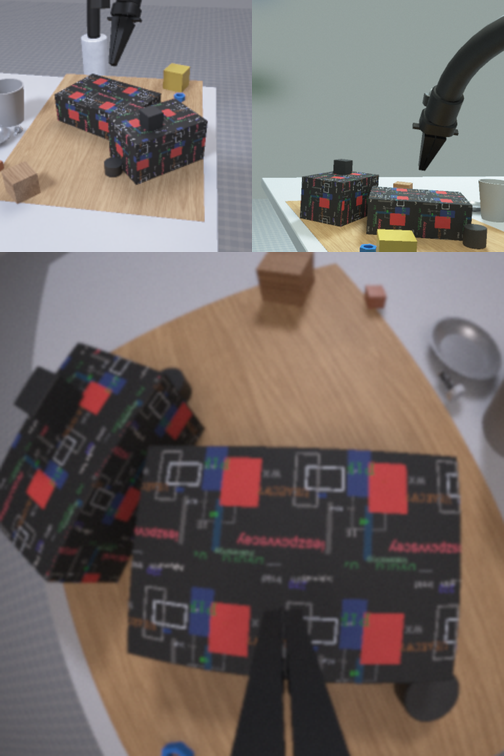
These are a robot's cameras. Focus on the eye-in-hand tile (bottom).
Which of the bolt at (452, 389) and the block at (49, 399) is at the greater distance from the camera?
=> The bolt
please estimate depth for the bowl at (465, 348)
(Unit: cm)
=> Approx. 25.5 cm
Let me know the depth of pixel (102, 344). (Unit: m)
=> Approx. 0.341 m
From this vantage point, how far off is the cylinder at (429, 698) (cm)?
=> Approx. 17.6 cm
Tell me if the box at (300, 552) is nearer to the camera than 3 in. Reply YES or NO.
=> NO
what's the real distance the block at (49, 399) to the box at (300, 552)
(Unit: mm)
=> Approx. 185 mm
